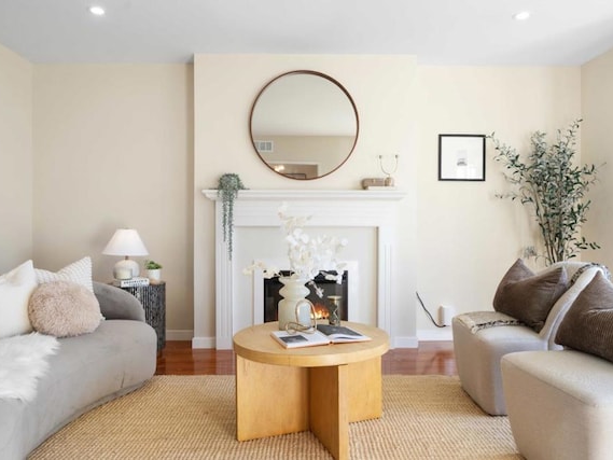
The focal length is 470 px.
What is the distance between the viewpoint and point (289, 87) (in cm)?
407

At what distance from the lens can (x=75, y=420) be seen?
2466 mm

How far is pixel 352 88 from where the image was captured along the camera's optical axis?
13.4 feet

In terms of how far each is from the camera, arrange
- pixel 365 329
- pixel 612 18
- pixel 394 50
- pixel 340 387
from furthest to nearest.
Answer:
pixel 394 50 → pixel 612 18 → pixel 365 329 → pixel 340 387

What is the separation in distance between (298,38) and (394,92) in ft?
3.19

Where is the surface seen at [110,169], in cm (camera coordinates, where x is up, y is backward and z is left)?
(56, -428, 181)

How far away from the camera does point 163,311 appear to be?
3.89 metres

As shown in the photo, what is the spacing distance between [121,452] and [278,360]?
34.7 inches

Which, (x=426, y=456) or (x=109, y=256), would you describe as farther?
(x=109, y=256)

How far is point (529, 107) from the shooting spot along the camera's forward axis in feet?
14.3

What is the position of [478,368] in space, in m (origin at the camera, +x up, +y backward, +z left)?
(-0.77, -2.59, -0.96)

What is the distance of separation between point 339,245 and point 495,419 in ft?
4.12

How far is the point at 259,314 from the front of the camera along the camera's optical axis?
405cm

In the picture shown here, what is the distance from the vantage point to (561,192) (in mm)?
4098

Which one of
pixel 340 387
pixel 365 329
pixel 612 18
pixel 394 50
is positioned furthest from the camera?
pixel 394 50

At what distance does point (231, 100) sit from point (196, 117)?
0.34 m

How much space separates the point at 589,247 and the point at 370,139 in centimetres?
221

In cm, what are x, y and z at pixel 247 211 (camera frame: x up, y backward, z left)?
(16, -403, 51)

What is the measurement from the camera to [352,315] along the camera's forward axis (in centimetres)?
406

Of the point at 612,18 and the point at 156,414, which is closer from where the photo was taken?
the point at 156,414

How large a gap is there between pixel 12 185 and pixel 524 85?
469cm

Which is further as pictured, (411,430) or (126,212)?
(126,212)

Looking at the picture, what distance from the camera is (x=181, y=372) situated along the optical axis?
3362 millimetres
